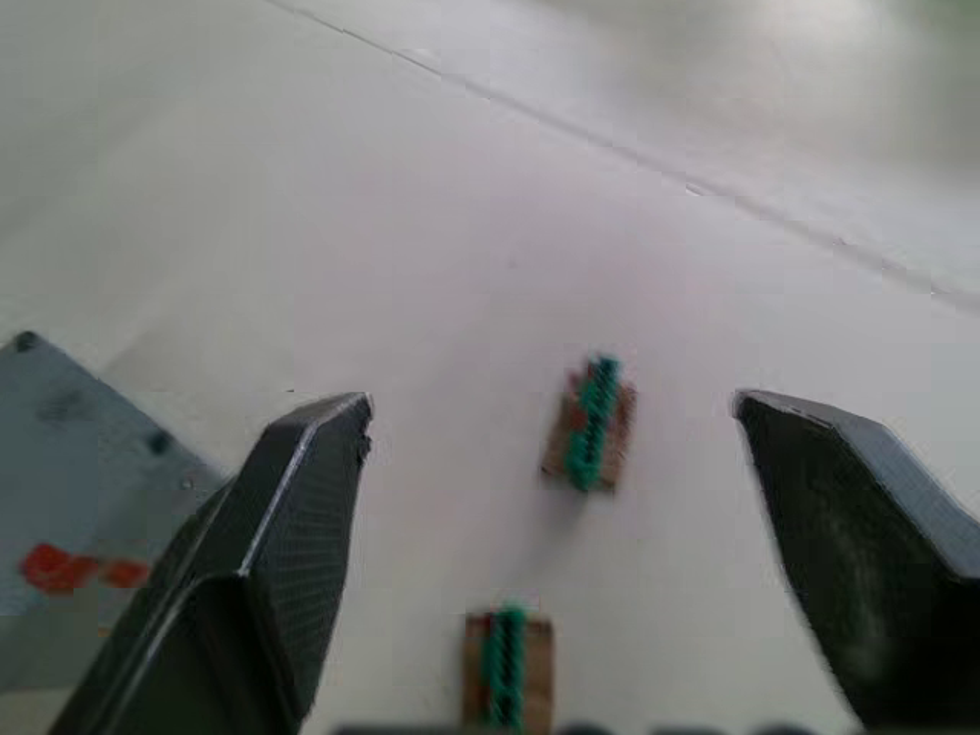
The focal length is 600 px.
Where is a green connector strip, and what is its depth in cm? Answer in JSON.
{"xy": [601, 386], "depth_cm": 20.3}
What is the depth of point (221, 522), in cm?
6.4
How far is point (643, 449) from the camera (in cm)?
19.2
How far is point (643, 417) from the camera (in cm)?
19.7
